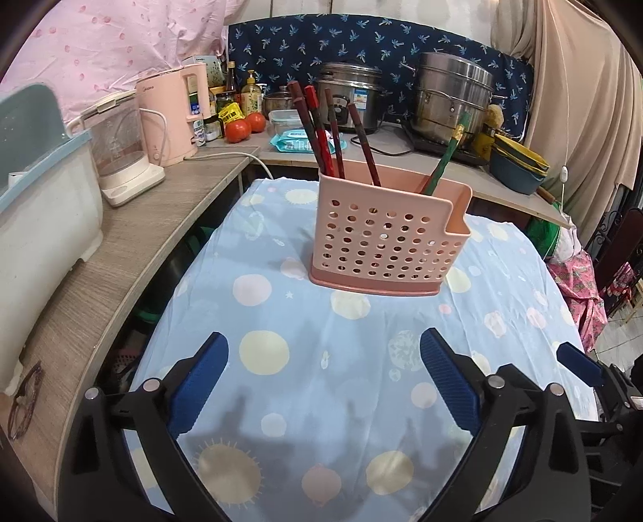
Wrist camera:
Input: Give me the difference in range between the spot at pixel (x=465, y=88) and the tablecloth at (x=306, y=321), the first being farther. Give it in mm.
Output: About 251 millimeters.
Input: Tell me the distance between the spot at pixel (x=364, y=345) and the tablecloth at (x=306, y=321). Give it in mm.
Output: About 71 millimeters.
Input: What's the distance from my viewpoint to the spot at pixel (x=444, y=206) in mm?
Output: About 222 millimeters.
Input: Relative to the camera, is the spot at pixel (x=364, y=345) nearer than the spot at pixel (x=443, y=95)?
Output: Yes.
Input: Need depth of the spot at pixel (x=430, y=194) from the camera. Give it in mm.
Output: About 257 millimeters.
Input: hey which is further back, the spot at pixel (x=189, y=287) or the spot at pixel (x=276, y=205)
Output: The spot at pixel (x=276, y=205).
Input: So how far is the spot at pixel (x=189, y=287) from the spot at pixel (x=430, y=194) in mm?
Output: About 321 millimeters.
